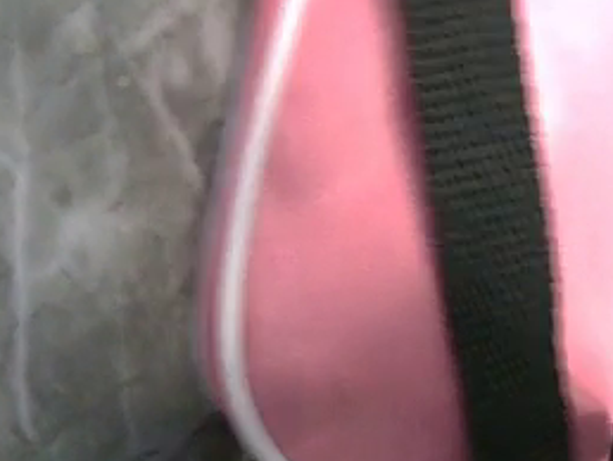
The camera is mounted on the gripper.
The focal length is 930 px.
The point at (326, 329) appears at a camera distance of 0.135 meters.
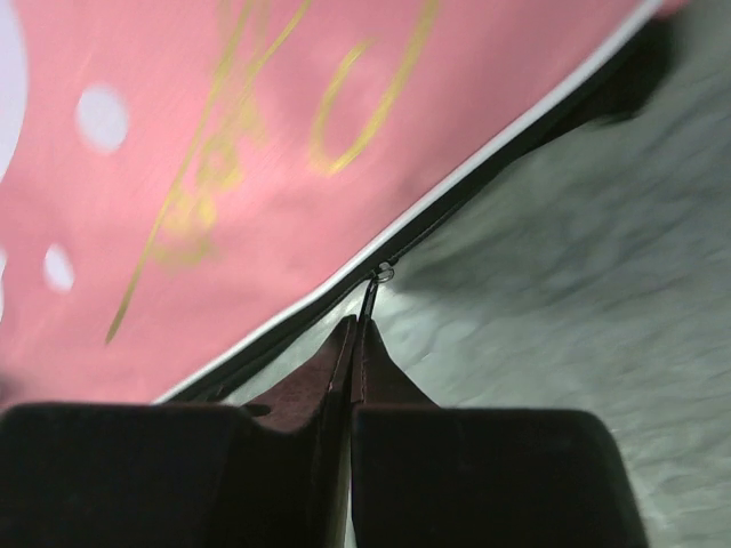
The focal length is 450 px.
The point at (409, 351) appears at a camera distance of 0.173 meters.
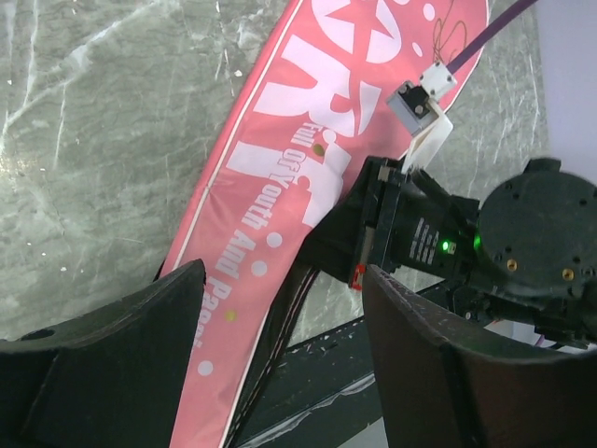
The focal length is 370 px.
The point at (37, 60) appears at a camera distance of 0.242 meters.
